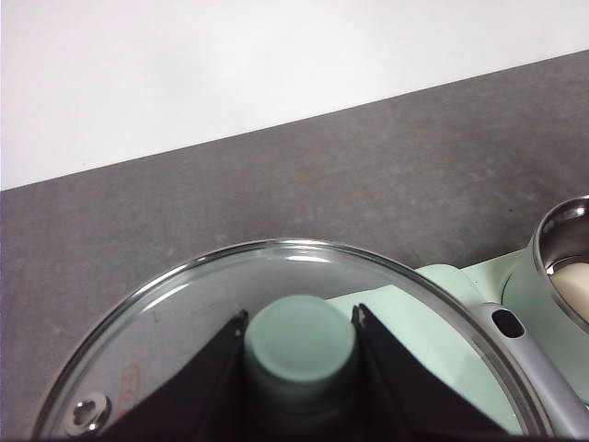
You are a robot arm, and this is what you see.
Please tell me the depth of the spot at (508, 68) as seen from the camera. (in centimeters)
76.1 centimeters or so.
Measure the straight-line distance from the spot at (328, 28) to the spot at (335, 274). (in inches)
Looks like 20.6 inches.
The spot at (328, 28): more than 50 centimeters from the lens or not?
yes
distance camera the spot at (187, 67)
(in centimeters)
Close to 57.8 centimeters.
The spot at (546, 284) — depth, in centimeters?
That's 31.8 centimeters.
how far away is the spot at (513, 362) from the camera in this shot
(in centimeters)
14.7 centimeters or so.
